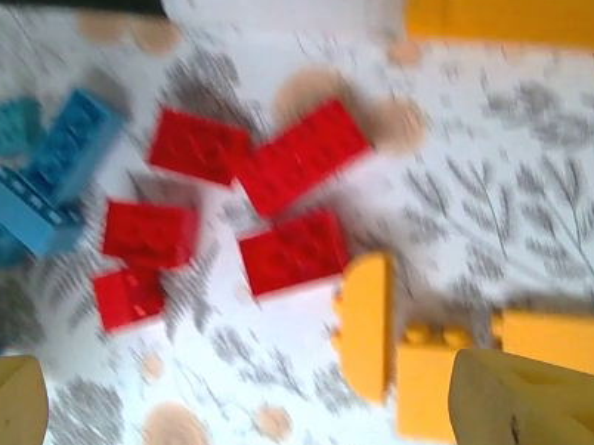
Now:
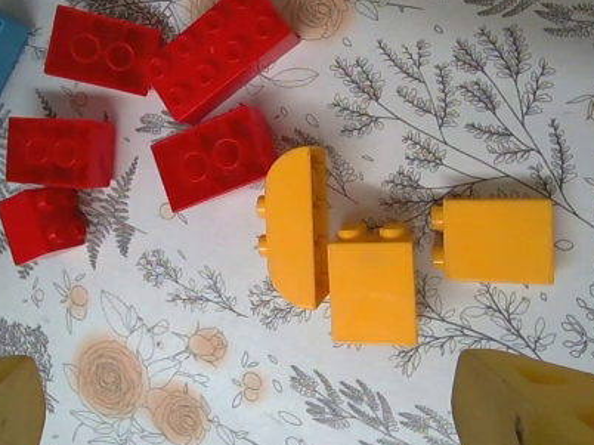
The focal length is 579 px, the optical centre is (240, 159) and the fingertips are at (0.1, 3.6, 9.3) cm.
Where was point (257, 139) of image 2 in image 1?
[336, 242]
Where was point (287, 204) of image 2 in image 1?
[361, 305]
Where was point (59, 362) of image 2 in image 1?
[131, 426]
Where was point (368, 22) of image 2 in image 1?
[439, 143]
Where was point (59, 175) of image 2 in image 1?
[149, 254]
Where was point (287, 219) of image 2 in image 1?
[361, 318]
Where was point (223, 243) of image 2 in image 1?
[293, 328]
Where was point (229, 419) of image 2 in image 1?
out of view
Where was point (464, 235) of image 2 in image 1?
[522, 345]
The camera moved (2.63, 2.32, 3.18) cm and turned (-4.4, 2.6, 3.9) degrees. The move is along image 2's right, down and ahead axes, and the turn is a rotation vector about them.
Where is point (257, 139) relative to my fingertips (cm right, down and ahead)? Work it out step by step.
In image 1: (336, 242)
Lens distortion: small
With the camera's turn undone = (336, 242) rotated by (4.4, -2.6, -3.9) degrees = (312, 191)
Disparity in x = 312 - 257 = 55 px
Pixels from centre = 312 - 240 = 72 px
Depth = (focal length * move right - pixels from centre * move ahead) / disparity = (579 * 2.63 - 72 * 3.18) / 55 = (1522.77 - 228.96) / 55 = 1293.81 / 55 = 23.5 cm
Right of the camera = (x - centre x) * depth / focal length = (257 - 240) * 23.5 / 579 = 0.7 cm
Down from the camera = (y - centre y) * depth / focal length = (139 - 159) * 23.5 / 579 = -0.8 cm
Offset = (right, down, depth) - fingertips = (0.7, -0.8, 23.5) - (0.1, 3.6, 9.3) = (0.6, -4.4, 14.2) cm
Between the fingers? no
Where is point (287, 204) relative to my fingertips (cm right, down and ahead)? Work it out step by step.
In image 1: (361, 305)
Lens distortion: small
With the camera's turn undone = (361, 305) rotated by (4.4, -2.6, -3.9) degrees = (340, 250)
Disparity in x = 340 - 287 = 53 px
Pixels from centre = 340 - 240 = 100 px
Depth = (focal length * move right - pixels from centre * move ahead) / disparity = (579 * 2.63 - 100 * 3.18) / 53 = (1522.77 - 318) / 53 = 1204.77 / 53 = 22.7 cm
Right of the camera = (x - centre x) * depth / focal length = (287 - 240) * 22.7 / 579 = 1.8 cm
Down from the camera = (y - centre y) * depth / focal length = (204 - 159) * 22.7 / 579 = 1.8 cm
Offset = (right, down, depth) - fingertips = (1.8, 1.8, 22.7) - (0.1, 3.6, 9.3) = (1.7, -1.8, 13.4) cm
Between the fingers? no
